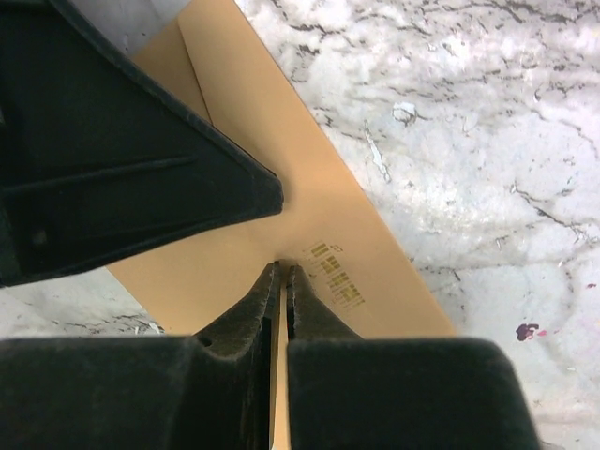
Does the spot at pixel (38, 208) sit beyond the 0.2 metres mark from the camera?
no
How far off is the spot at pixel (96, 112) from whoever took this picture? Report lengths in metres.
approx. 0.094 metres
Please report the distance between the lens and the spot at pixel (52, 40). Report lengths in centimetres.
approx. 8.5 centimetres
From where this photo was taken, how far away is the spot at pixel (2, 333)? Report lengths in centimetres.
approx. 18.4 centimetres
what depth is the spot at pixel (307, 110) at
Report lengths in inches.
approx. 5.1 inches
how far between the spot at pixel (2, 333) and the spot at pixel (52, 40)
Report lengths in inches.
approx. 6.6 inches
